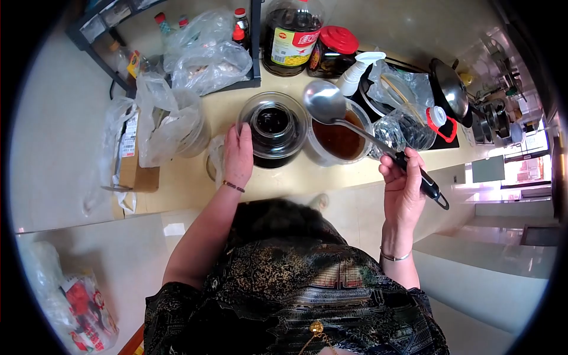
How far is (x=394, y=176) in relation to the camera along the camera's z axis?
26.7 cm

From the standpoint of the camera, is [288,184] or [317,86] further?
[288,184]

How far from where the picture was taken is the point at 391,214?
254 mm

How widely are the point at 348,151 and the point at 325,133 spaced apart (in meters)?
0.080

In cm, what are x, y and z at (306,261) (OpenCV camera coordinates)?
(2.5, 11.1, 22.7)

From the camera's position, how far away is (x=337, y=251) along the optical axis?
0.247 m

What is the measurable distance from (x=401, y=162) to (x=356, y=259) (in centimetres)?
15.9

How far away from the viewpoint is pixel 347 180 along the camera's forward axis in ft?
1.790

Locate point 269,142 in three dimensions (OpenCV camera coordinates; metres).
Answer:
(-0.037, -0.073, 0.362)

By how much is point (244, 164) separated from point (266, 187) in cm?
20.6

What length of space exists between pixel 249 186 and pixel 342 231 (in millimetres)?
1189

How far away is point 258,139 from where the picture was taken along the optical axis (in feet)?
1.161

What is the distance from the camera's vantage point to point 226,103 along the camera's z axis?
1.738 ft

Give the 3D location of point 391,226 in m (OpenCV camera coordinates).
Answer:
(0.167, 0.077, 0.255)

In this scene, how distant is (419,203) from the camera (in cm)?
21.5

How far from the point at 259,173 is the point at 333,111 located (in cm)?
27.2

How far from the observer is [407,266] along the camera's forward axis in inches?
9.91

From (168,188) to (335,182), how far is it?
512 mm

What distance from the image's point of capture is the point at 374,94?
0.487 m
